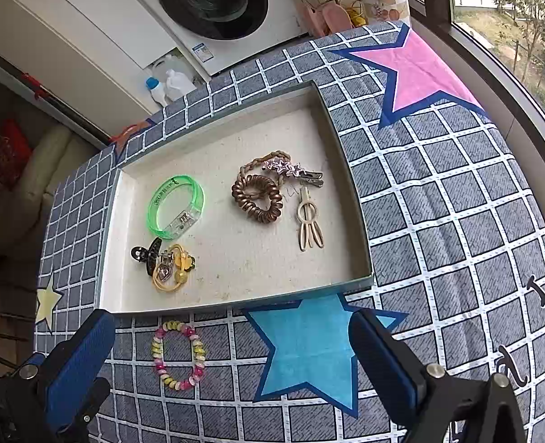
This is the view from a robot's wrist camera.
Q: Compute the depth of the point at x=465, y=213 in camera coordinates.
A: approx. 19.6 cm
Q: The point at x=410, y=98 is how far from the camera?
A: approx. 25.6 cm
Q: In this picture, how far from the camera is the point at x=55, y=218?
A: approx. 45.5 cm
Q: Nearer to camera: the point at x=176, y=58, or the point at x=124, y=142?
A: the point at x=124, y=142
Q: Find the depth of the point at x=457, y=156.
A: approx. 21.5 cm
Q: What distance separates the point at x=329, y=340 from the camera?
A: approx. 20.2 cm
